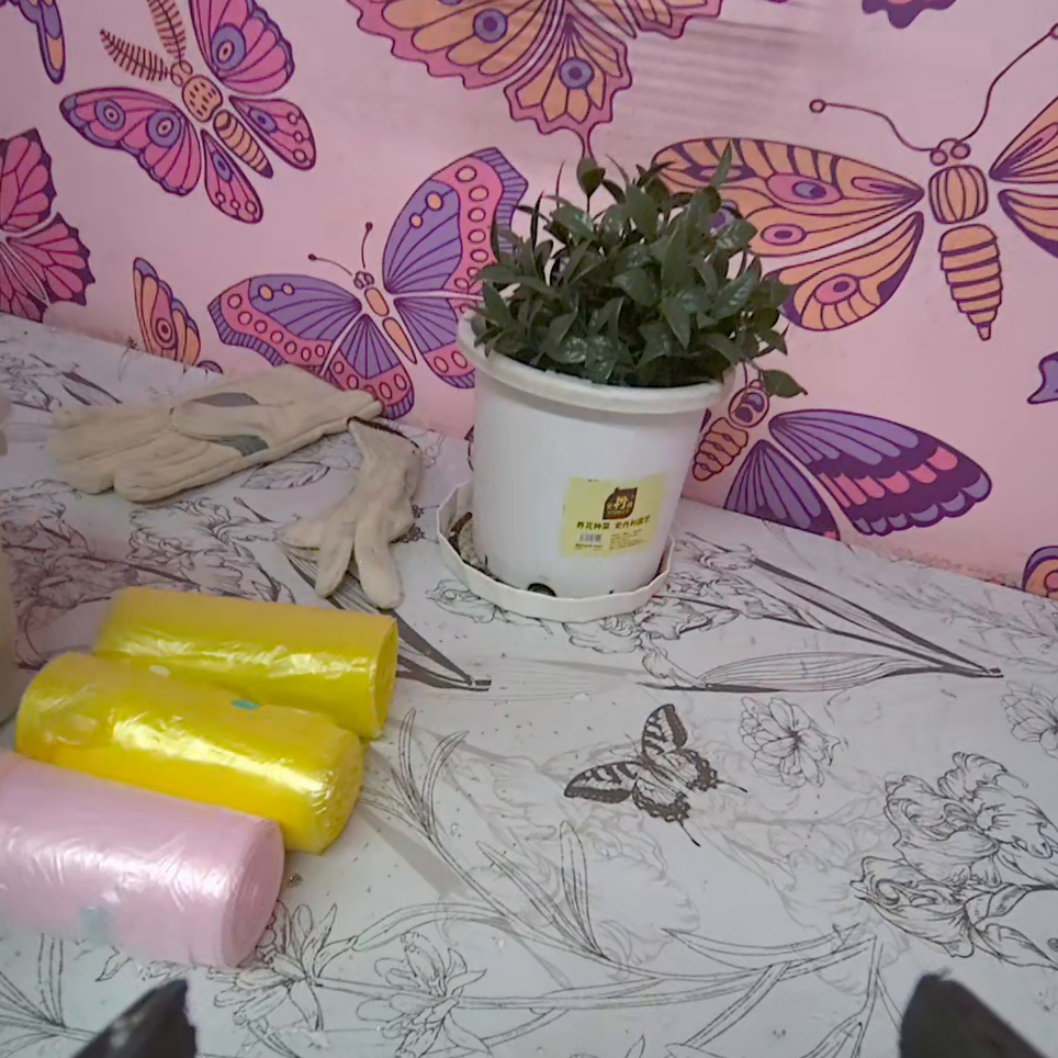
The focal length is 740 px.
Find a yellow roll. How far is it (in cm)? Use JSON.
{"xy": [120, 722], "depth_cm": 29.4}
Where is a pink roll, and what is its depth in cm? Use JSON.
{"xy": [2, 836], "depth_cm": 25.0}
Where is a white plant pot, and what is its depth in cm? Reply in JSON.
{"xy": [581, 448], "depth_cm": 40.8}
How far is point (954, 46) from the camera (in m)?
0.469
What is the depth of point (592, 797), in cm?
35.9
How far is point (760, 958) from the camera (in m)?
0.305
